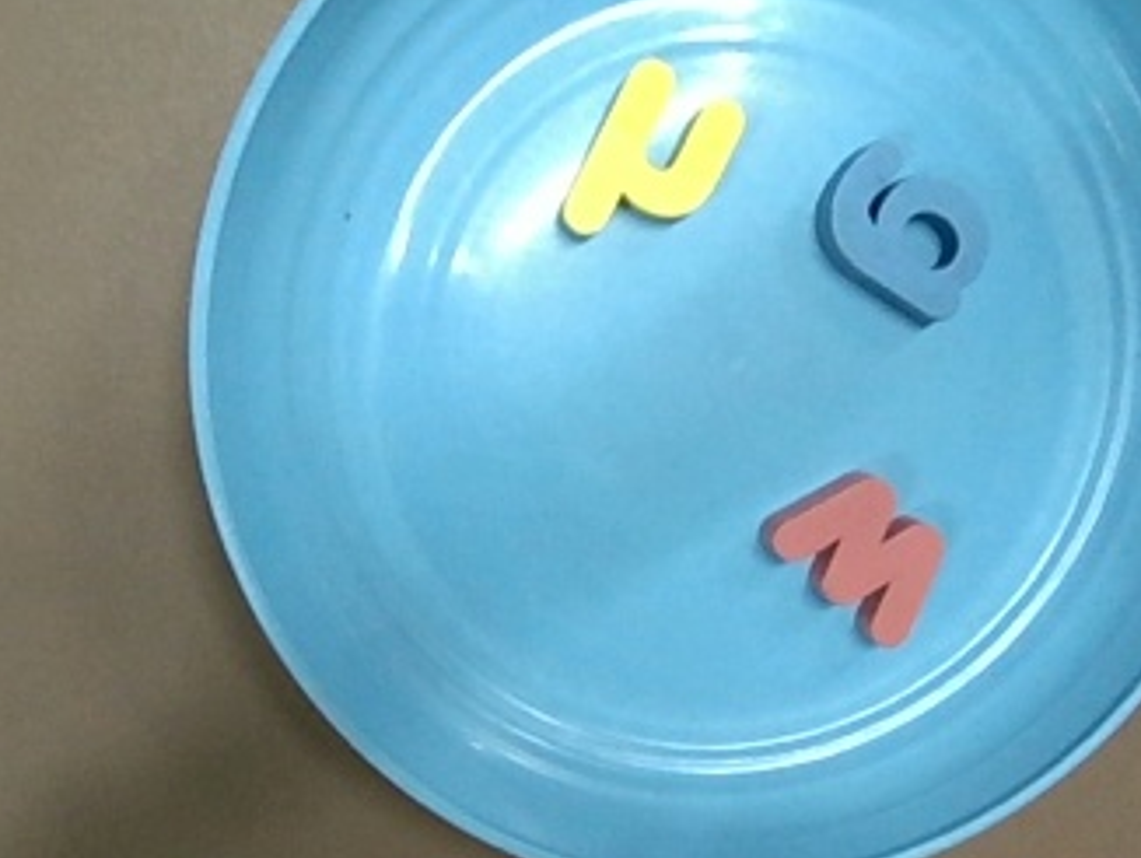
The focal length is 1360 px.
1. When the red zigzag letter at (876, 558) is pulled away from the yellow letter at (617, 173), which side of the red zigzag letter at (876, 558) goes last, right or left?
left
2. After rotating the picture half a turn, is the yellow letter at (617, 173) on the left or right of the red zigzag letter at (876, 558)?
right
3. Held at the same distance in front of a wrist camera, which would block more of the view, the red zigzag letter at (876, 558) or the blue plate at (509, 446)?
the blue plate
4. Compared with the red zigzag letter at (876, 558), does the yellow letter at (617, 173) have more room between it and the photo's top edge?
no
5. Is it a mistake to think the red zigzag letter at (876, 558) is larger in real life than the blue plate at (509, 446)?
yes
